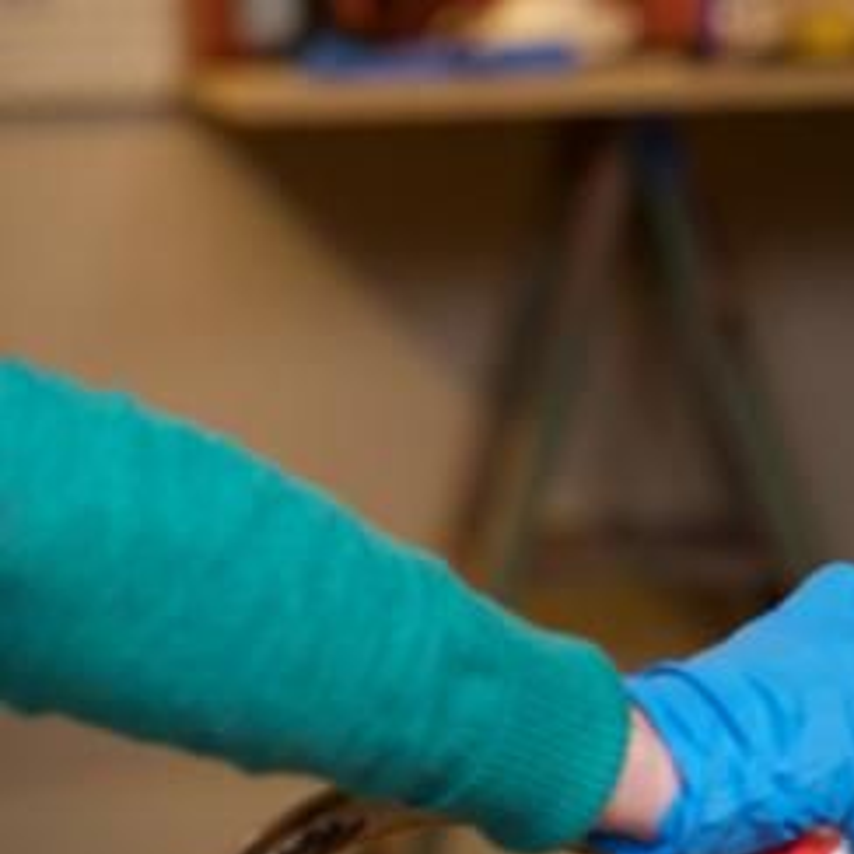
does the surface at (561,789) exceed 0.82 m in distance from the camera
yes
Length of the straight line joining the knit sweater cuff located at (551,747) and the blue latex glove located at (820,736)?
It comes to 0.10 m.
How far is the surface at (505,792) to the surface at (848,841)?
Straight line: 0.14 m.
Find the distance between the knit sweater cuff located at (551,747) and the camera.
Somewhere near 1.90 m.
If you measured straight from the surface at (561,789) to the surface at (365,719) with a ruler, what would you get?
0.09 m or so.
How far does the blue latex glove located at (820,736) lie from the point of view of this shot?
1.96 m or so.
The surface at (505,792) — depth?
Estimated at 1.90 m.
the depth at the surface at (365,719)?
Estimated at 1.85 m.
